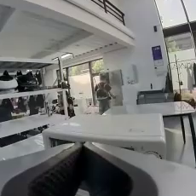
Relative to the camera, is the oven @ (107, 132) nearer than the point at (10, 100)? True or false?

true

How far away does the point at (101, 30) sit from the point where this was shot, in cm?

about 264.6 centimetres

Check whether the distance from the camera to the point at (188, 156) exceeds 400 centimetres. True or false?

false

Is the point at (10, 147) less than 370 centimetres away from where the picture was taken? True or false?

true

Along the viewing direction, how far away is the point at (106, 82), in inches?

about 183.9 inches

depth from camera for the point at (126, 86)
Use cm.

about 427.1 centimetres

